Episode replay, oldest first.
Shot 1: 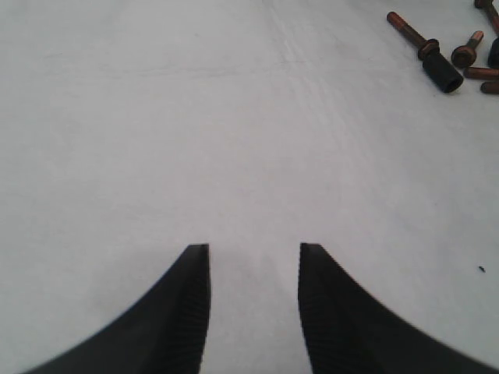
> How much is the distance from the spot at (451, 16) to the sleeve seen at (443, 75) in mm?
Looks like 133 millimetres.
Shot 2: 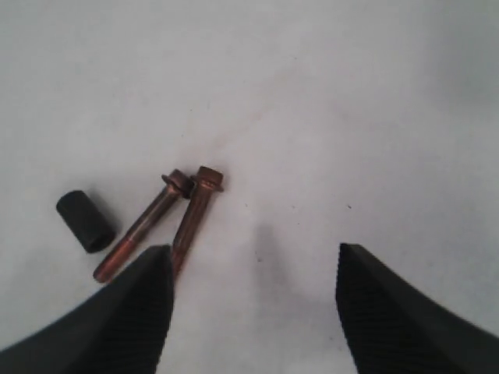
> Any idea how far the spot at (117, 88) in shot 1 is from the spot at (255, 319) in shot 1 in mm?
Somewhere around 183 millimetres.
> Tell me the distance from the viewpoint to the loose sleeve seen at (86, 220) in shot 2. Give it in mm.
The depth is 199 millimetres.
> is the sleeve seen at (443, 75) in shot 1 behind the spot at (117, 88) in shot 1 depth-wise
Yes
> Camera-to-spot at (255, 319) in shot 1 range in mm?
Looks like 188 millimetres.
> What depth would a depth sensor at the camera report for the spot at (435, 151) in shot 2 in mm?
Roughly 191 millimetres.
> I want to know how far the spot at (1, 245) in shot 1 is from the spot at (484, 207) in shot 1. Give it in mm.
282 millimetres or so.
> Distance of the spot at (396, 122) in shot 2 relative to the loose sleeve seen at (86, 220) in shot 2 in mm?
About 167 millimetres, straight-line.
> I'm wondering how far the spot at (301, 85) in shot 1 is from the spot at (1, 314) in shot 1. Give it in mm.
They're about 239 millimetres apart.
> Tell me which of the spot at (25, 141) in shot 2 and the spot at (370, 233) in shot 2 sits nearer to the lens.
The spot at (370, 233) in shot 2 is nearer.
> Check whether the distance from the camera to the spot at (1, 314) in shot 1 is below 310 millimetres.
Yes
